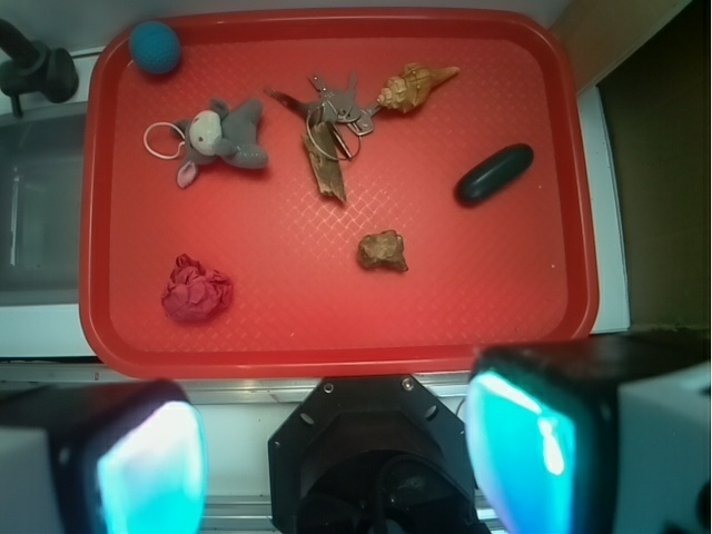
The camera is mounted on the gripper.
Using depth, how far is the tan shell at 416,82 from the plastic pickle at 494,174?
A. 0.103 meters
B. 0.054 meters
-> A
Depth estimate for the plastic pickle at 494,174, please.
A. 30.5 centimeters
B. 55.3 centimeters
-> A
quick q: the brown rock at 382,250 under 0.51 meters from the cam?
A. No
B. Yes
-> B
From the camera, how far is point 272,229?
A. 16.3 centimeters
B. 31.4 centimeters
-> B
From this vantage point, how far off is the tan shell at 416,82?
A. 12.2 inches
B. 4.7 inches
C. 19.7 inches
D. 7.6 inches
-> A
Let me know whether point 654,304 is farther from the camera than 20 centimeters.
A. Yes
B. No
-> A
